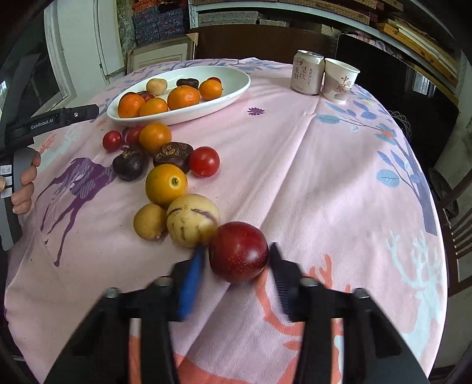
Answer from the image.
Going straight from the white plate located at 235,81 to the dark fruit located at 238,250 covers 30.8 cm.
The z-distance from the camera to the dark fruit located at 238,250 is 9.9 cm.
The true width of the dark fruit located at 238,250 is 3.6 cm.
